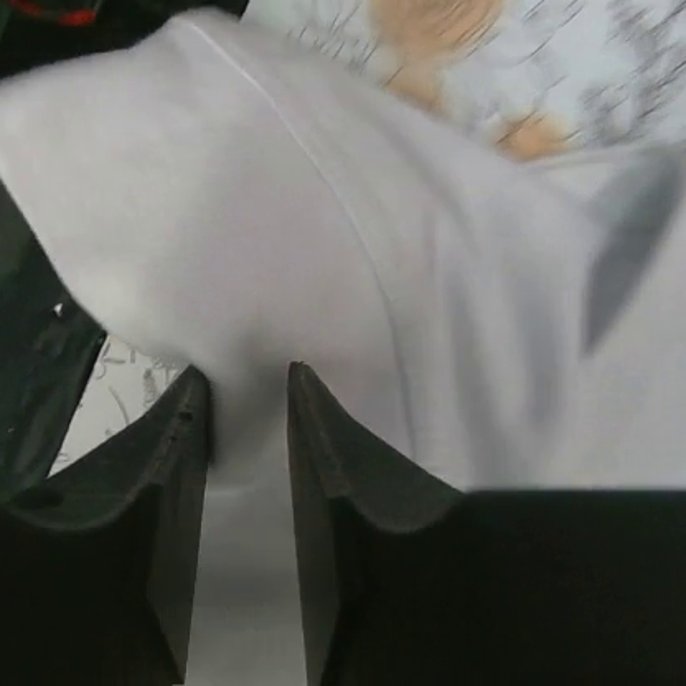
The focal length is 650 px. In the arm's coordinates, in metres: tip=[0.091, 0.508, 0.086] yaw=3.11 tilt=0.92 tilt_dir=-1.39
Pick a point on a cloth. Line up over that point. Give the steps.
Cloth: pixel (559, 322)
Going straight down, the gripper lands at: (259, 376)
Offset right in the image ≈ 0.074 m
Offset up in the image ≈ 0.013 m
Image right, in the arm's axes = (cos(yaw), sin(yaw)) = (cos(3.11), sin(3.11)) = (-1.000, 0.032)
Image up, in the arm's axes = (-sin(yaw), cos(yaw)) = (-0.032, -1.000)
Move = offset right * image right + offset up * image up = 0.074 * (-1.000, 0.032) + 0.013 * (-0.032, -1.000) = (-0.074, -0.011) m
New position = tip + move = (0.091, 0.508) + (-0.074, -0.011) = (0.017, 0.497) m
Length of the move = sqrt((-0.074)^2 + (-0.011)^2) = 0.075 m
Lined up to begin with (within 0.02 m)? 0.075 >= 0.02, so no
